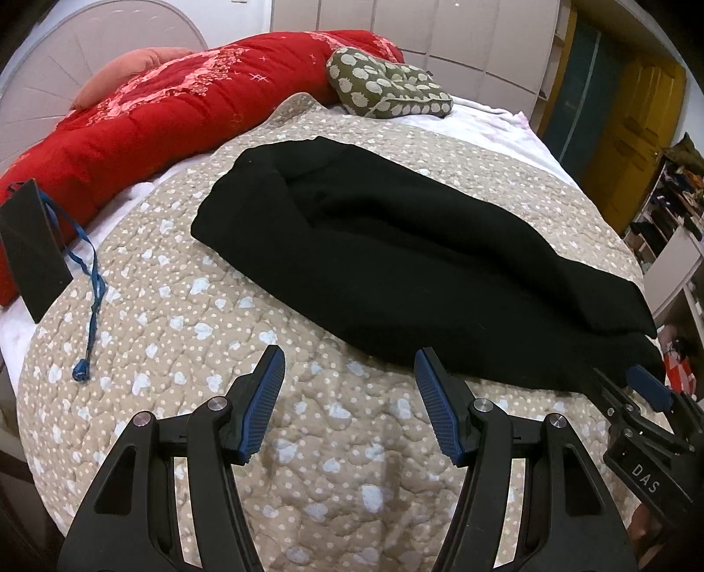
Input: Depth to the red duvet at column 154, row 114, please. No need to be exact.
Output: 260 millimetres
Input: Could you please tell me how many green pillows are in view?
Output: Just one
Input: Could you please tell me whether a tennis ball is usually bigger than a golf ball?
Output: Yes, a tennis ball is usually bigger than a golf ball.
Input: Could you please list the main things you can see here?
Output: I can see a bed with a patterned quilt, a folded black cloth, a red comforter, pillows, a dark flat item with a blue cord, a wooden door, shelves and black grippers with blue pads.
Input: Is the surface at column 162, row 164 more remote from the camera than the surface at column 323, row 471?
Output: yep
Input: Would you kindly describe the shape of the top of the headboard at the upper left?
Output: It is curved like an arch.
